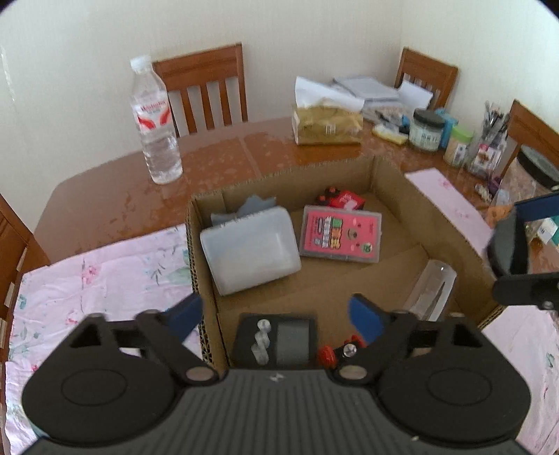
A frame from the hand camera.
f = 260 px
Query: To push the open cardboard box at column 395, row 179 off the farther of the photo's left and right edges, which side of it do I poke, left or right? Format: JSON
Result: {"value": "right"}
Query: In photo terms, if a rope tied to the open cardboard box at column 395, row 179 is pulled rightwards, does the open cardboard box at column 395, row 179 move toward the centre or away from the centre? Format: JSON
Result: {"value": "away from the centre"}
